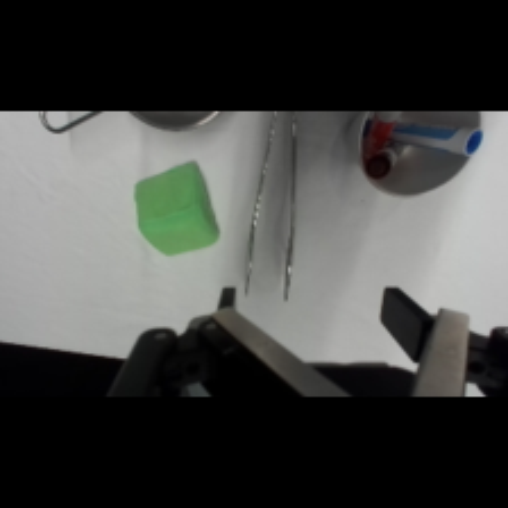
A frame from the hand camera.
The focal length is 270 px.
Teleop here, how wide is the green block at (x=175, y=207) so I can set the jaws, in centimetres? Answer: Roughly 8.4cm
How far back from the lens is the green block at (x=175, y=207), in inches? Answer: Roughly 12.4in
